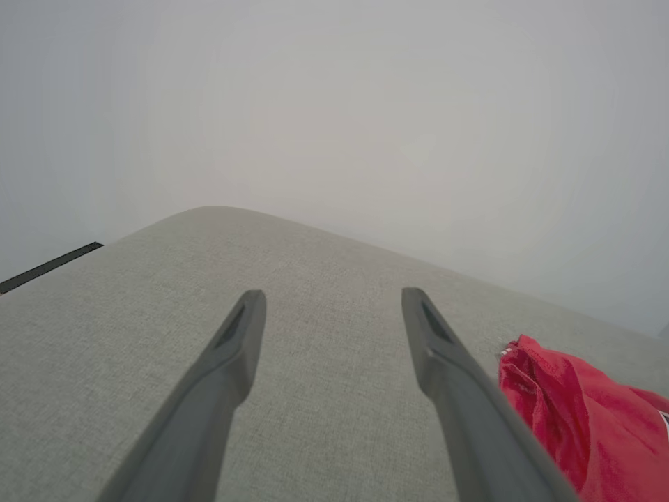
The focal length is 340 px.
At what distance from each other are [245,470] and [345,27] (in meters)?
0.611

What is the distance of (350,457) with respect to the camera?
0.224m

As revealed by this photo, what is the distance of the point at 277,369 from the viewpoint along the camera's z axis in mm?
267

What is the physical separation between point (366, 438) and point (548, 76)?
0.579m

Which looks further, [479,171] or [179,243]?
[479,171]

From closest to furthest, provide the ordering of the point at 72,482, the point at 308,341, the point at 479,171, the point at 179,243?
the point at 72,482, the point at 308,341, the point at 179,243, the point at 479,171

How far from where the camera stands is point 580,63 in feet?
1.622

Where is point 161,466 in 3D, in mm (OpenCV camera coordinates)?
(-29, 36, 58)

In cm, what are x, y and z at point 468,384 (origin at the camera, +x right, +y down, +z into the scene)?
(2.8, 2.8, 7.1)

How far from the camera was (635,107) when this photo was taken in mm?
502

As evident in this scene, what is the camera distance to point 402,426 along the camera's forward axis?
24.5 cm

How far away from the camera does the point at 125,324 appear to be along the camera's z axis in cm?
28.3

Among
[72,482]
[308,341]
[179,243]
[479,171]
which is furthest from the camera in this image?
[479,171]

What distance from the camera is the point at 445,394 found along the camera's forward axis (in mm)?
73

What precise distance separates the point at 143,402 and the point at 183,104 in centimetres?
60.9

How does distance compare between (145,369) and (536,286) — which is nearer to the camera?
(145,369)

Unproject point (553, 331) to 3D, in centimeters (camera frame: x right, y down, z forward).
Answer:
(25.3, 9.3, 39.0)

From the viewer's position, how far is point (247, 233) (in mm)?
465

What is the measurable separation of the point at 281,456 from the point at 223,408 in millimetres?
176

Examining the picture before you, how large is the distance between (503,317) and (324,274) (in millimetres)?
212

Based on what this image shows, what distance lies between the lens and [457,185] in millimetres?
615

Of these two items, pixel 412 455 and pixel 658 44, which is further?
pixel 658 44

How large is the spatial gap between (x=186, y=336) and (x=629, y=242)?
0.722 meters
